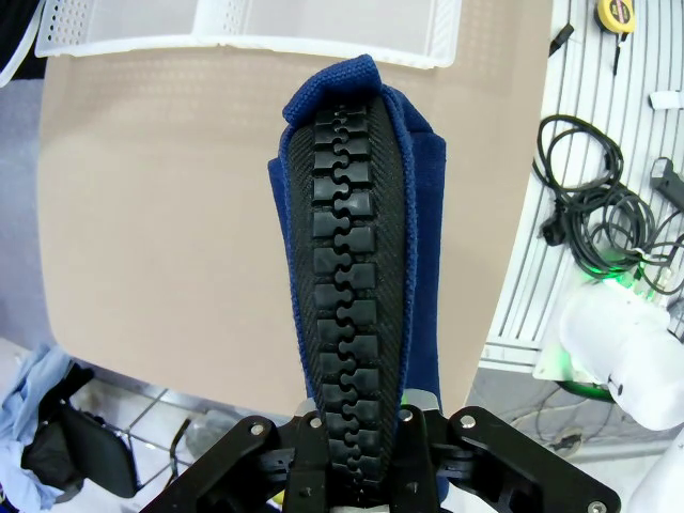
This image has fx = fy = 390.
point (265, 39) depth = 27.3 centimetres
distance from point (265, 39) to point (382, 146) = 26.6 centimetres
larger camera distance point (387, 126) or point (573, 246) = point (573, 246)
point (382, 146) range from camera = 7.2 centimetres
